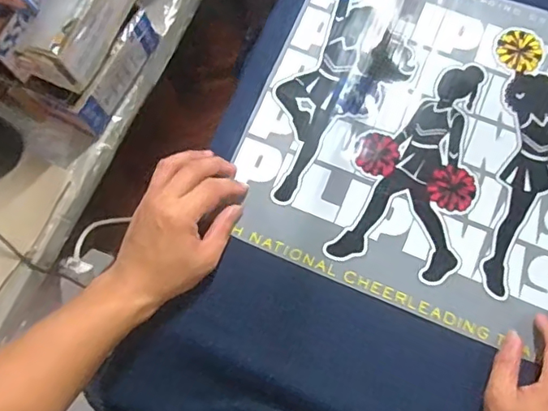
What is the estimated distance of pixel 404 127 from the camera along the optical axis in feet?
1.761

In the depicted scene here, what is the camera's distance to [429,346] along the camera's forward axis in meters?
0.484

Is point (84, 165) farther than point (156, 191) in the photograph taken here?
Yes

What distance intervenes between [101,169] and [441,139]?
43.9 centimetres

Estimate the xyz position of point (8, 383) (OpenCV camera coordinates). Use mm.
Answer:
(-196, 132, 402)

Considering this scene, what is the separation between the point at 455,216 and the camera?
1.670ft

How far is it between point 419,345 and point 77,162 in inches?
18.75

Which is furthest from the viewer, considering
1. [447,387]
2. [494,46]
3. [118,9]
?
[118,9]

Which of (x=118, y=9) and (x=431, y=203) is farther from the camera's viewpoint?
(x=118, y=9)

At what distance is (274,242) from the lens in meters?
0.514

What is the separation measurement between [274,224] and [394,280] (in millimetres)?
128

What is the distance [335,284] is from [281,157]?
0.139m

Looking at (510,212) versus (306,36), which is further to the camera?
(306,36)

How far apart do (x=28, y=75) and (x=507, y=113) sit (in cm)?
53.0

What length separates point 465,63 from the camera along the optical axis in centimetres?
55.0

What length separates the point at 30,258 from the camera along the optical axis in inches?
26.02

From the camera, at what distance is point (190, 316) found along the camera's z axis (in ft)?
1.619

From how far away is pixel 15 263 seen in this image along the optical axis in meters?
0.659

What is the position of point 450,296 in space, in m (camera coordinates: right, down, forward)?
(0.169, 0.086, 0.490)

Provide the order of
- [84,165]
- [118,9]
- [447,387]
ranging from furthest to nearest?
[84,165], [118,9], [447,387]

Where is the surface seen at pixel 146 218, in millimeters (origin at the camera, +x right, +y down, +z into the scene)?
(-114, 12, 481)

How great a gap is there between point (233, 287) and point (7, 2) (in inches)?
14.56

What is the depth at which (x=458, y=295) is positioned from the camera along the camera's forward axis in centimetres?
49.0
